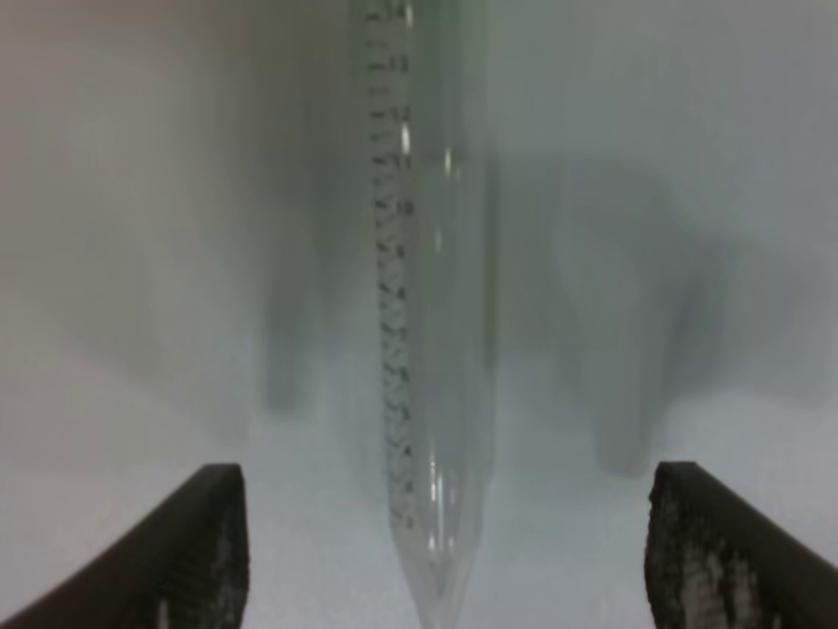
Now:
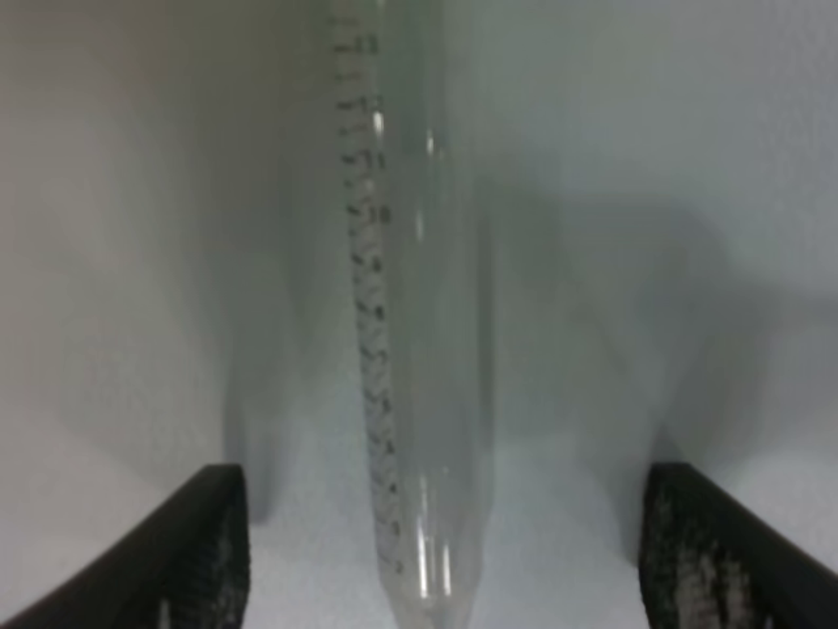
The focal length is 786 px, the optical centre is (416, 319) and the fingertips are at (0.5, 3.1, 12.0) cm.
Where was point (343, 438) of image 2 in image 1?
[359, 390]
